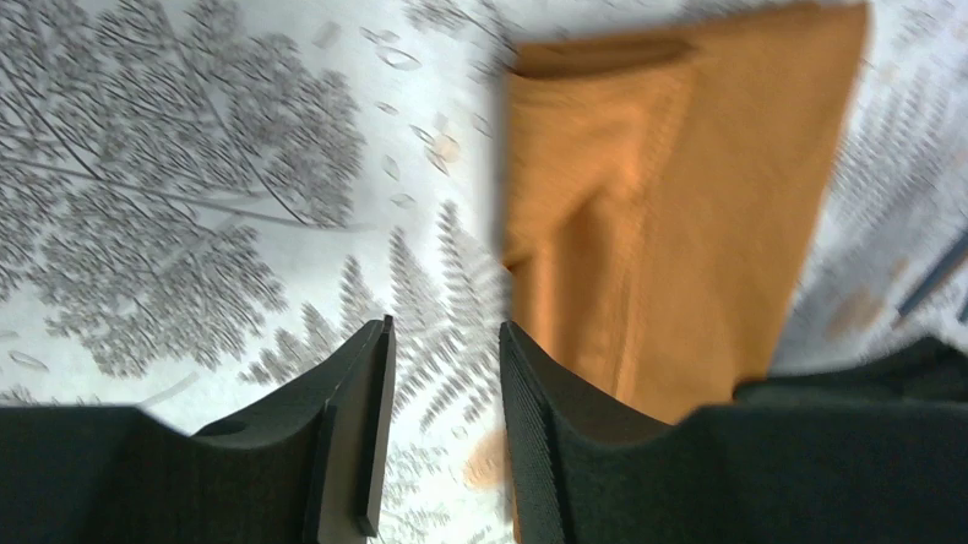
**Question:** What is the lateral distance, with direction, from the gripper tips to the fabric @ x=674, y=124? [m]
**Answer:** right 0.087

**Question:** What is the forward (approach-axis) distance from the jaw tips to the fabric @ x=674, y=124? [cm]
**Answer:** 8.6

